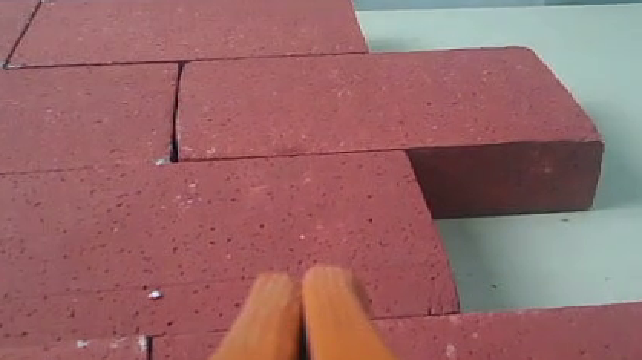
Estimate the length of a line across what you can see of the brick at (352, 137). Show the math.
True size ≈ 22.8 cm
Opposite edges: (180, 146), (593, 126)
Size in the image = √((593 - 180)² + (146 - 126)²) = 413 px
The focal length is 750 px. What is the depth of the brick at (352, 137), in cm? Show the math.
Depth = focal length · true size / size in the image = 750 · 22.8 / 413 = 41.4 cm
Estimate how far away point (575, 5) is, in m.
0.69
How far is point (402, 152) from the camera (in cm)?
39.7
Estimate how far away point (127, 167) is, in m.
0.39
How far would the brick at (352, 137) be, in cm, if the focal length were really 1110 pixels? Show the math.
Depth = focal length · true size / size in the image = 1110 · 22.8 / 413 = 61.3 cm
